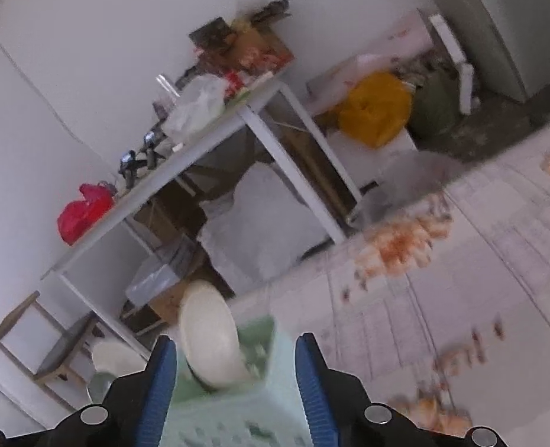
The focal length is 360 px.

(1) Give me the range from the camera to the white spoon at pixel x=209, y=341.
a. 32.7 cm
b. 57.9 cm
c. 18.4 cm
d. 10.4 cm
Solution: c.
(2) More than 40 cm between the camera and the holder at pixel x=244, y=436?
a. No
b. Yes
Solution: a.
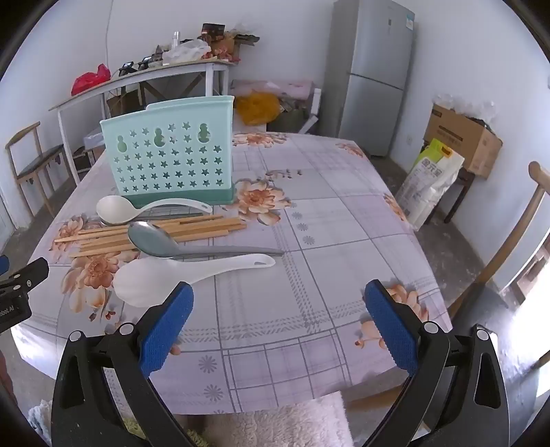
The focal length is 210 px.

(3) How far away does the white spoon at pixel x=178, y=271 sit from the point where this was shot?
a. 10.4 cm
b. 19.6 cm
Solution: b.
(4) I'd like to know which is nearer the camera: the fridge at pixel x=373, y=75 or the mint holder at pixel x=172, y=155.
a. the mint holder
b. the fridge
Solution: a.
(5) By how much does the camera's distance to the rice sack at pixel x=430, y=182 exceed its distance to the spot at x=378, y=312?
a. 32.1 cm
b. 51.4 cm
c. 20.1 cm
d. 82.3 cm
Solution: d.
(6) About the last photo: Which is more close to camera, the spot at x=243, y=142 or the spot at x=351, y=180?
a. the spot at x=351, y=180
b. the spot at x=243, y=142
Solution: a.
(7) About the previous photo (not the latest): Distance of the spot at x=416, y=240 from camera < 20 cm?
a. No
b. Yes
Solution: a.
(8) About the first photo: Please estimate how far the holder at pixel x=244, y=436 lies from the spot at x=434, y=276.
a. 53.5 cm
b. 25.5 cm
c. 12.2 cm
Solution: b.
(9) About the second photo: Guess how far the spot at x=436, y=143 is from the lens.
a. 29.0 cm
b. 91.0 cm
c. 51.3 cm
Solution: b.
